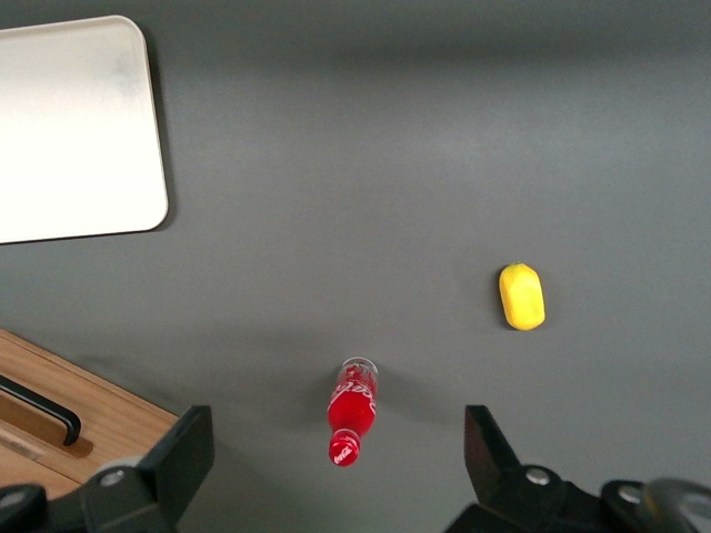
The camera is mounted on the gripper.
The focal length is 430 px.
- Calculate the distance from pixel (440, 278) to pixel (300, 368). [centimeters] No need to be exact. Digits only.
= 22
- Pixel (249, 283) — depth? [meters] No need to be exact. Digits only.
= 0.57
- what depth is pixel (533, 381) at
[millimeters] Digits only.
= 562
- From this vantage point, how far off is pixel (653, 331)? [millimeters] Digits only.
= 542
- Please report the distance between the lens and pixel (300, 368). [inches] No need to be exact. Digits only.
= 23
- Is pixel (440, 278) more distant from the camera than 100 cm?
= nope
